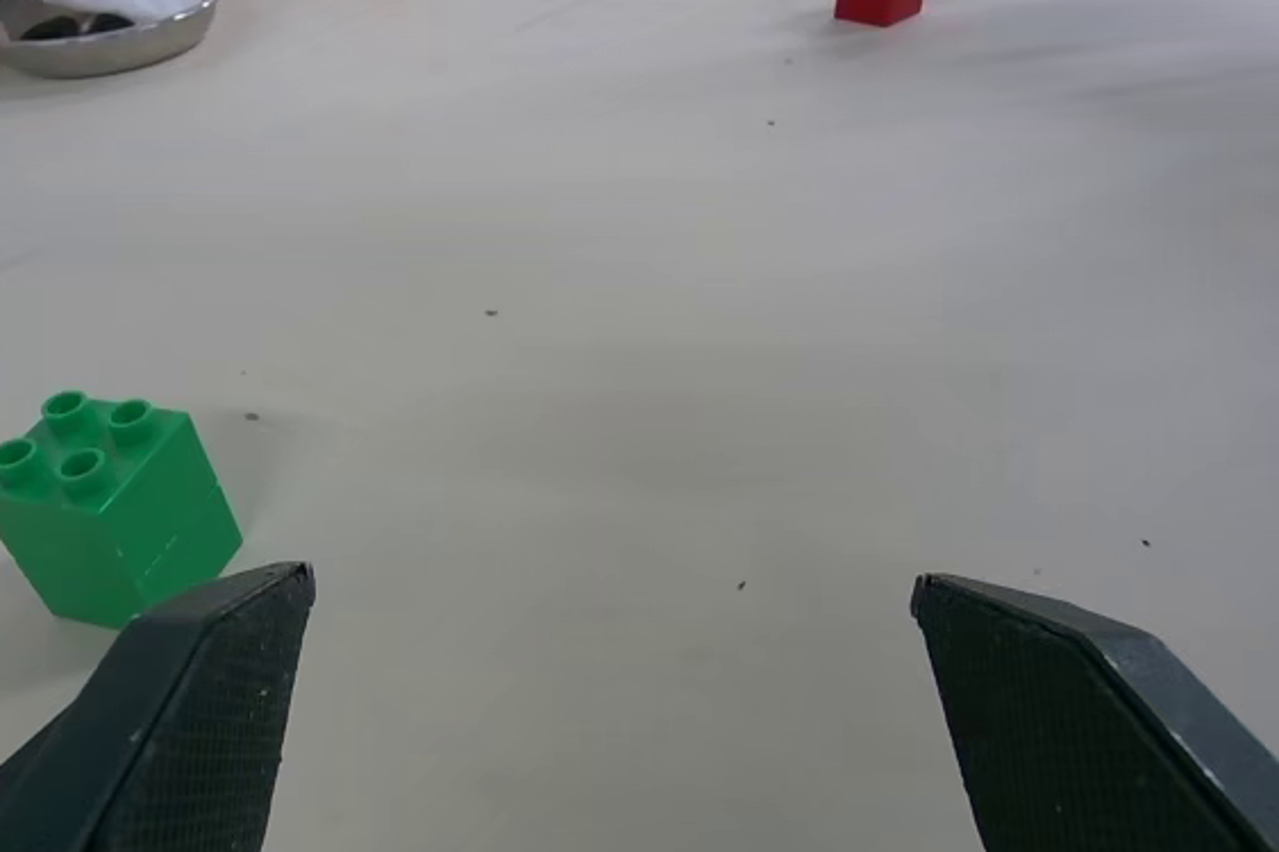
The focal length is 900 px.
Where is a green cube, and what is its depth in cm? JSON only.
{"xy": [107, 505], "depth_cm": 17.7}
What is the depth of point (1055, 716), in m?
0.07
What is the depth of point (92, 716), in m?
0.07
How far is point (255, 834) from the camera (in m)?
0.08
